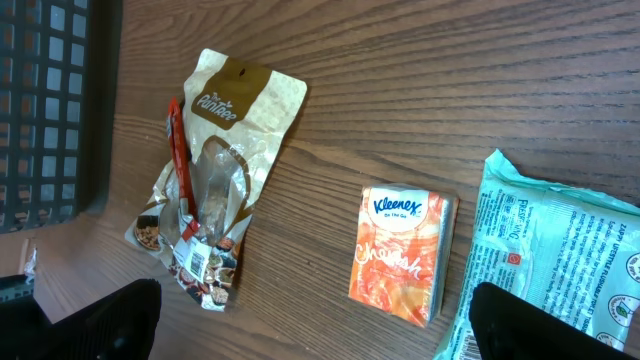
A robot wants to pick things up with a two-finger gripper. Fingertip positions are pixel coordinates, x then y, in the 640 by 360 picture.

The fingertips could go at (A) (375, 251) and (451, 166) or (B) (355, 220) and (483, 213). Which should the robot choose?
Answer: B

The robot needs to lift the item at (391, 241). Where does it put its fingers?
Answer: [[349, 208], [484, 250]]

